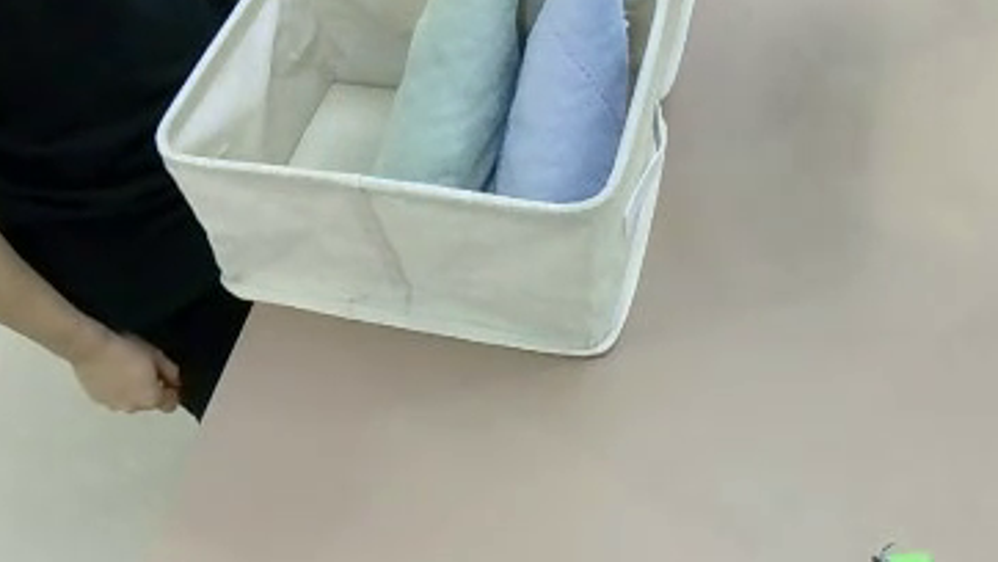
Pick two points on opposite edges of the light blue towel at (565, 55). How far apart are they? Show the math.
Real size ≈ 6.4 cm
Endpoints: (528, 47), (628, 70)
Size in pixels = sqrt((628 - 528)^2 + (70 - 47)^2) = 103 px
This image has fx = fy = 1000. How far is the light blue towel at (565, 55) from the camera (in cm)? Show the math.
Depth = focal length * real size / size in pixels = 1000 * 6.4 / 103 = 62.1 cm
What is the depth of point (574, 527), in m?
0.564
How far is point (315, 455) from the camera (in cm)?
60.3
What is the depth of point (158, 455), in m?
1.628
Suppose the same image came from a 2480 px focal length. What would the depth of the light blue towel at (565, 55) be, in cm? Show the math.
Depth = focal length * real size / size in pixels = 2480 * 6.4 / 103 = 154.1 cm
